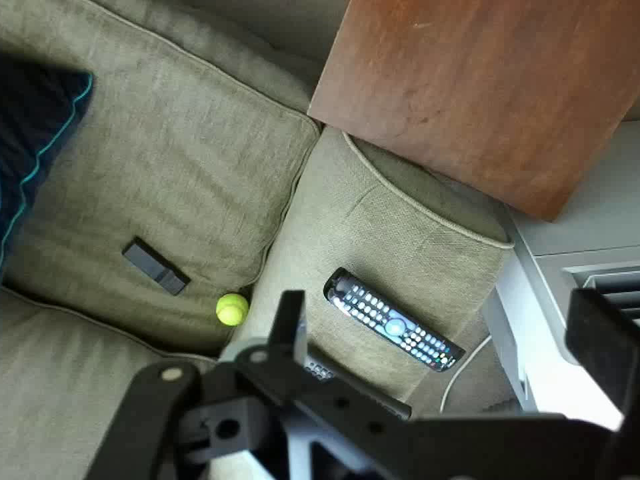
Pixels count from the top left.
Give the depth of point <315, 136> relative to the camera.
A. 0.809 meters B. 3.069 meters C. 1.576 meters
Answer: A
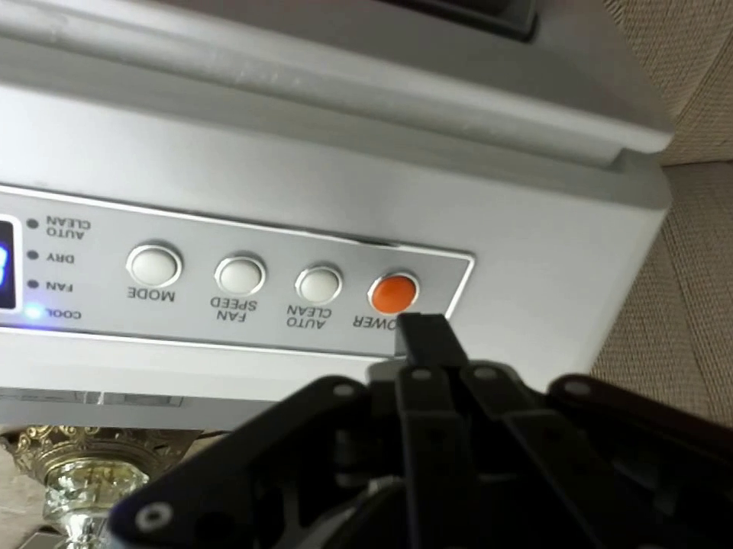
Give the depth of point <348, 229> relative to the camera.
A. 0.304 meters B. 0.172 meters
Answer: B
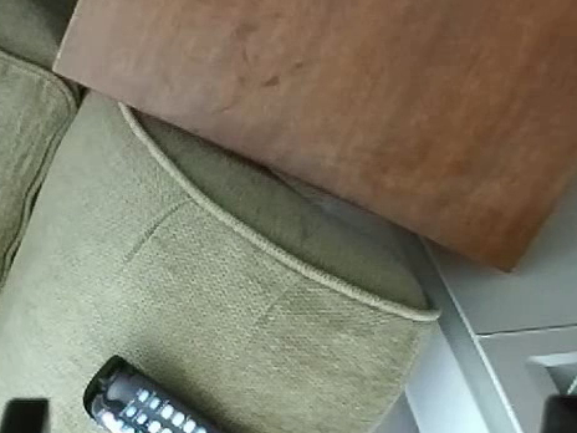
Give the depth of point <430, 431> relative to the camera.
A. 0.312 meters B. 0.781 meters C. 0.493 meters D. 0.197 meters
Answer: B
